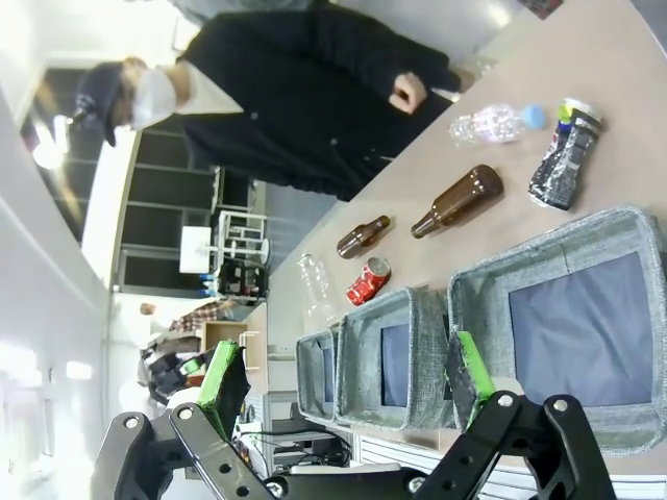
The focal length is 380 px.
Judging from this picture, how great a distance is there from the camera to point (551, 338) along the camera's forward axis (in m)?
0.404

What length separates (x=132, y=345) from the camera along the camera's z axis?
4.713 meters

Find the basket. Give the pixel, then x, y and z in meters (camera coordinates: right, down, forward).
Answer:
(552, 242), at (0.233, -0.016, 0.358)

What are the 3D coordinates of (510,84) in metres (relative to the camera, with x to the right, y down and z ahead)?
(0.267, -0.261, 0.493)

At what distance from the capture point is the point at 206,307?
4394 millimetres

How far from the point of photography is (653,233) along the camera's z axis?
0.780 ft

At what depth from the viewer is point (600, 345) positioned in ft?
1.113

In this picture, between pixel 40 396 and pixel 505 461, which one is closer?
pixel 505 461

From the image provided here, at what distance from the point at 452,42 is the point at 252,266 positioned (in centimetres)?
371.9

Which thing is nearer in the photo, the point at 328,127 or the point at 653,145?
the point at 653,145

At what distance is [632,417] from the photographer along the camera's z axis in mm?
279

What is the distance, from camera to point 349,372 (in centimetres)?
77.0

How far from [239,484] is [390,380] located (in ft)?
2.311

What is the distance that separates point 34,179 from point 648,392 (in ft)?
11.757

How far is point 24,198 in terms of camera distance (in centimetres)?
222.5

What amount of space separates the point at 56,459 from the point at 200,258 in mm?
3134

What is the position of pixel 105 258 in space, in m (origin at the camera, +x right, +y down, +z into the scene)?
(-3.304, 0.030, 4.828)

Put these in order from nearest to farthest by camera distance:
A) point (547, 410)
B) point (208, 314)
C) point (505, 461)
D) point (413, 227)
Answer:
point (547, 410) → point (505, 461) → point (413, 227) → point (208, 314)
